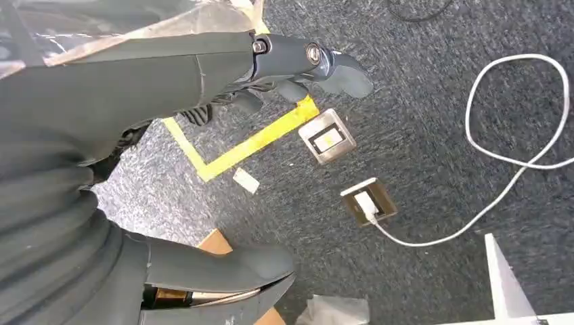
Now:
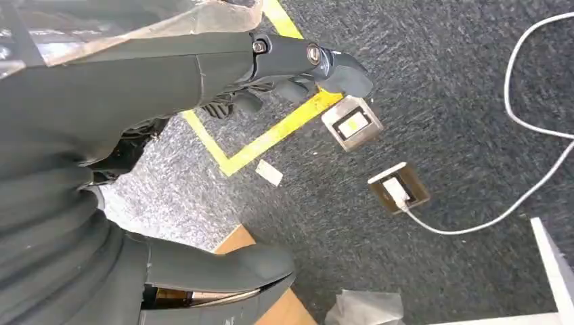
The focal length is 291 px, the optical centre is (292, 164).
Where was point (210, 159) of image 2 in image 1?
[187, 164]
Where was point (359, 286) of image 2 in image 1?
[329, 291]
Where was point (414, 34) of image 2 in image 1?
[387, 60]
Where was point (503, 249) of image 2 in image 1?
[460, 261]
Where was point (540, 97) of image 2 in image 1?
[496, 126]
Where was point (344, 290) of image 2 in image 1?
[314, 295]
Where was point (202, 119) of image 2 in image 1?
[181, 124]
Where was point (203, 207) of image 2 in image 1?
[179, 210]
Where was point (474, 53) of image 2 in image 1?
[441, 83]
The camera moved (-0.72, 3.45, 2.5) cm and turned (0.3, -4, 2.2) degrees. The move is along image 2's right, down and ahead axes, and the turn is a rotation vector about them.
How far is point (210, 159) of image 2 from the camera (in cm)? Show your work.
In image 1: (187, 164)
Lens distortion: small
With the camera's turn undone = (187, 164) rotated by (-0.3, 4, -2.2) degrees = (210, 169)
Disparity in y = 169 − 159 = 10 px
Pixels from centre = 169 − 164 = 5 px
Depth = (focal length × move down − pixels from centre × move ahead) ÷ disparity = (291 × 3.45 − 5 × 2.5) ÷ 10 = (1003.95 − 12.5) ÷ 10 = 991.45 ÷ 10 = 99.1 cm
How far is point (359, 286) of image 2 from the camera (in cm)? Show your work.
In image 1: (329, 291)
Lens distortion: small
With the camera's turn undone = (329, 291) rotated by (-0.3, 4, -2.2) degrees = (355, 292)
Disparity in y = 292 − 286 = 6 px, too small to triangulate
Depth ≈ 92.5 cm
